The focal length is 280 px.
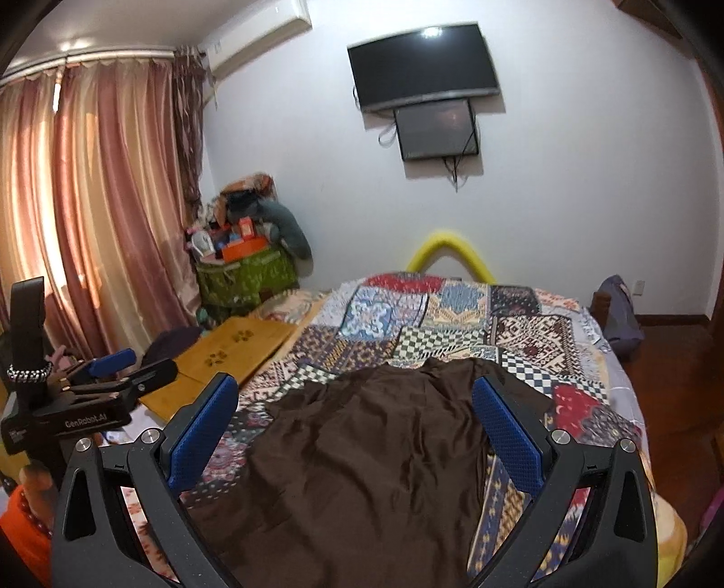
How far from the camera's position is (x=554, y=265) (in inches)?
48.07

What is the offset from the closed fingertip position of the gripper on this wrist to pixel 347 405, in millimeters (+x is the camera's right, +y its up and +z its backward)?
(-9, -132, -297)

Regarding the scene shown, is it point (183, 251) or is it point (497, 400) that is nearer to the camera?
point (497, 400)

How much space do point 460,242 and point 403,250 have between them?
332 millimetres

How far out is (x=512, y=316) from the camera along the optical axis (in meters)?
0.621

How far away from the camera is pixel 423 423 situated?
344 mm

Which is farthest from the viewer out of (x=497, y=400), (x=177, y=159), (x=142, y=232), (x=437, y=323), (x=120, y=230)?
(x=177, y=159)

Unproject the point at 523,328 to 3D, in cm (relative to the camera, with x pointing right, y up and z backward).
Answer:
(41.1, -6.6, -58.1)

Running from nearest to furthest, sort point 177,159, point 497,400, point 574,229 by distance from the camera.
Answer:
point 497,400
point 574,229
point 177,159

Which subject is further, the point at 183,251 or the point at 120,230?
the point at 183,251

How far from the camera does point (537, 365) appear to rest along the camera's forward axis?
1.500 ft

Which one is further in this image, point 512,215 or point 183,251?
point 183,251

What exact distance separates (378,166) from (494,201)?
0.650 metres

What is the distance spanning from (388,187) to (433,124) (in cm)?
44.4

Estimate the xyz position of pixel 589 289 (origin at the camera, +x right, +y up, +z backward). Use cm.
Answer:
(134.5, 6.2, -116.5)

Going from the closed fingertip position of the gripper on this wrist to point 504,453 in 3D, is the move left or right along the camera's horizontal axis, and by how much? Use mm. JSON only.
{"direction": "right", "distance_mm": 56}

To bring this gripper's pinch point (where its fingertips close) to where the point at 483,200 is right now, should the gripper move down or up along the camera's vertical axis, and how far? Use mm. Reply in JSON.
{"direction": "up", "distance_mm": 549}

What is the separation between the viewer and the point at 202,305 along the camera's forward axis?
5.749 feet

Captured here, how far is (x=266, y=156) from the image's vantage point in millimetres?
1657

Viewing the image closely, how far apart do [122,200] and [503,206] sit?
2.202 m

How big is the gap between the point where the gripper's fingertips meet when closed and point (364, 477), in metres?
0.228

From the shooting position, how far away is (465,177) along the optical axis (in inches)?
49.04

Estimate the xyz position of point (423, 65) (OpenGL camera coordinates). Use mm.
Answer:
(351, 1166, -989)

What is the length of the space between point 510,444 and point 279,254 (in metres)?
1.778

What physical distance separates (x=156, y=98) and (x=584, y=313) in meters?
2.694

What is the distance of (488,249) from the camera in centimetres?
135.8

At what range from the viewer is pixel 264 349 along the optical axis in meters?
0.807
